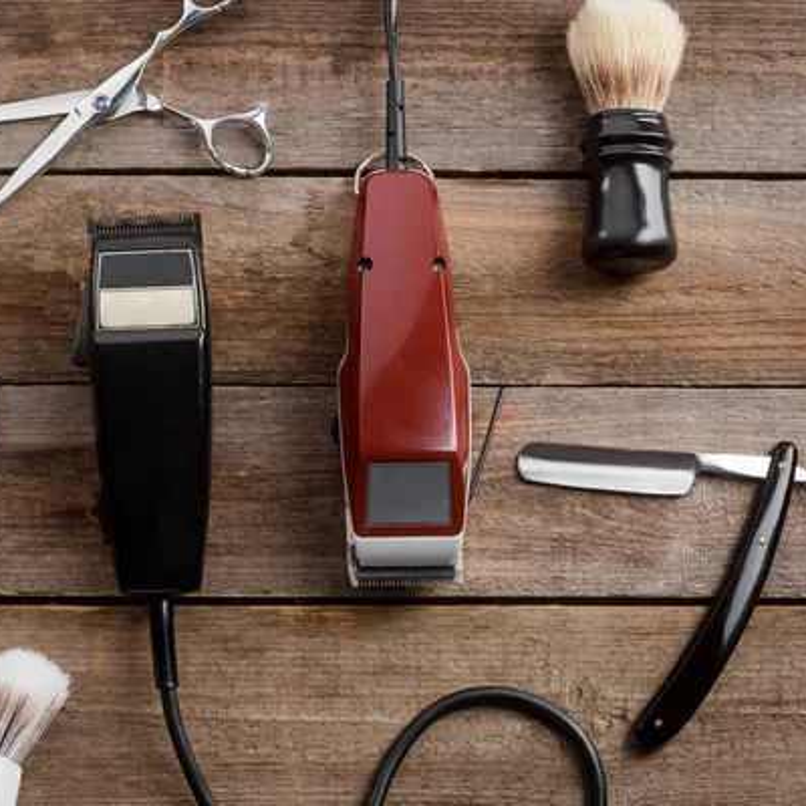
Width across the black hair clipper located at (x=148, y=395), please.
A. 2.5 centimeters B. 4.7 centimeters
B
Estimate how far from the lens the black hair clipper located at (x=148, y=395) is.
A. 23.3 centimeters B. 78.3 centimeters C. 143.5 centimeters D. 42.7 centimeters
B
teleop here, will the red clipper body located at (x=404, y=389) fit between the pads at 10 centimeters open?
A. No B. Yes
B
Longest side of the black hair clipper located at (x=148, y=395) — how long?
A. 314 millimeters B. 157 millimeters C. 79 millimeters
B
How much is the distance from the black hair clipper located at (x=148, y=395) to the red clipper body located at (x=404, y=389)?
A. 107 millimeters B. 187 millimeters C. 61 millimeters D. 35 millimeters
A
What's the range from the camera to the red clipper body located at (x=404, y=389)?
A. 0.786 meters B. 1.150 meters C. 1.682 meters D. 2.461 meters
A
